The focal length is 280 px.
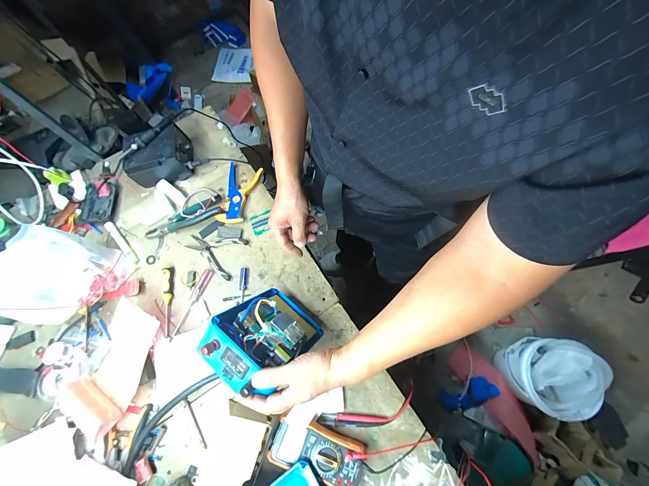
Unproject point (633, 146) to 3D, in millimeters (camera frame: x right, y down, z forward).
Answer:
(176, -55, 159)

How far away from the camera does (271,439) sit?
0.52 meters

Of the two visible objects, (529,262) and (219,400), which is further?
(219,400)

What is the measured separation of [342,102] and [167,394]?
2.209ft

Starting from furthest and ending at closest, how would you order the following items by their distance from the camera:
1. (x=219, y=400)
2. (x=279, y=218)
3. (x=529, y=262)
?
(x=219, y=400), (x=279, y=218), (x=529, y=262)

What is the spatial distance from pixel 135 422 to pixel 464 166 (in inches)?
30.00

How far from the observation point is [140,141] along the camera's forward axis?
66.4 centimetres

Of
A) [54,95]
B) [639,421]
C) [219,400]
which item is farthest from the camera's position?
[639,421]

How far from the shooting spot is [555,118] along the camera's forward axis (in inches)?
7.02

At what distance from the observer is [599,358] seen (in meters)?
0.96

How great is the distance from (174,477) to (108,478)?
0.14 meters

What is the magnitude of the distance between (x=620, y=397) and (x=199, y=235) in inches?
70.08

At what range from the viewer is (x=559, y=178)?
0.20 m

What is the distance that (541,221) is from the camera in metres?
0.21

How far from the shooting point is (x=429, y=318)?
291 mm

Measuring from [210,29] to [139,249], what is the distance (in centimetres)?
189.3

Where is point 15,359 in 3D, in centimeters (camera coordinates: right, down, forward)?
(-70.7, 26.8, 64.1)

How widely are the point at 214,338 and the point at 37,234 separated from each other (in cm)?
43.8

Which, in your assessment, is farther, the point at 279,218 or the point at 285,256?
the point at 285,256

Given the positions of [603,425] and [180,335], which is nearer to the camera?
[180,335]

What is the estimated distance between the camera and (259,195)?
0.72 metres

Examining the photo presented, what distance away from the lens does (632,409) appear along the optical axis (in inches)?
45.71

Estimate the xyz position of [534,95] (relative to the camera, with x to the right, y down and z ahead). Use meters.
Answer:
(0.138, -0.097, 0.184)
